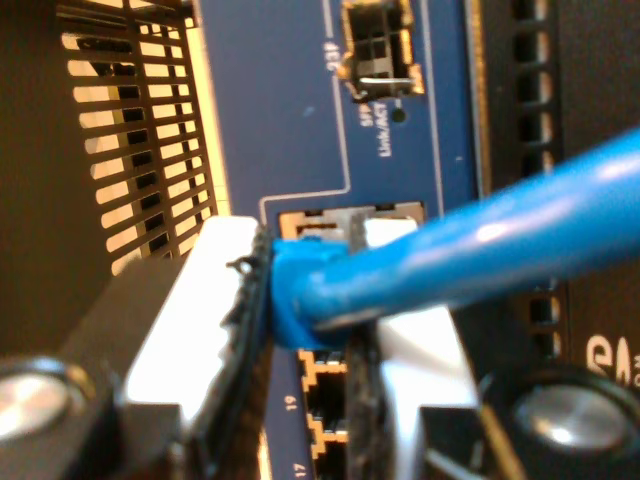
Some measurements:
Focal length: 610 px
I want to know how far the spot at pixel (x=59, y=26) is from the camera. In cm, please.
Close to 33.0 centimetres.
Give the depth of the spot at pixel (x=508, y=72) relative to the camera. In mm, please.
Its depth is about 88 millimetres.
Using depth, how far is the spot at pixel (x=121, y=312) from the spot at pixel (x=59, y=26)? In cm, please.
The distance is about 30.4 centimetres.
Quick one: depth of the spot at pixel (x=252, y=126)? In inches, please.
I'd say 4.2 inches.
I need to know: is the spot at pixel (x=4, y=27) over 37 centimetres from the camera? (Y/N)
N
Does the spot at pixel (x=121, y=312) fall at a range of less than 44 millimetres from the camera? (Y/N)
N
